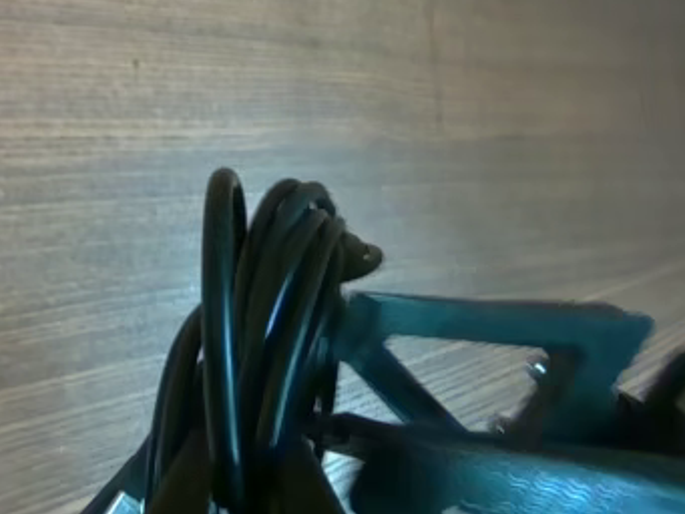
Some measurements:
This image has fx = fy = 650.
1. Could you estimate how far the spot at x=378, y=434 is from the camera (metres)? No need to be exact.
Roughly 0.10 m.
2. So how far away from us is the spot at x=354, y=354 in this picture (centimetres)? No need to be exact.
17 cm from the camera.
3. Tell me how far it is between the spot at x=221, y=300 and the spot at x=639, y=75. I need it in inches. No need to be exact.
The distance is about 23 in.
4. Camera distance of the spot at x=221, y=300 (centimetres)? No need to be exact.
I'd estimate 9 cm.
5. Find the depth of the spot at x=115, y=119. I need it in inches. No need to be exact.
Estimated at 10 in.
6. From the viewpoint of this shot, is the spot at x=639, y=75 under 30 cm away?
Nope.
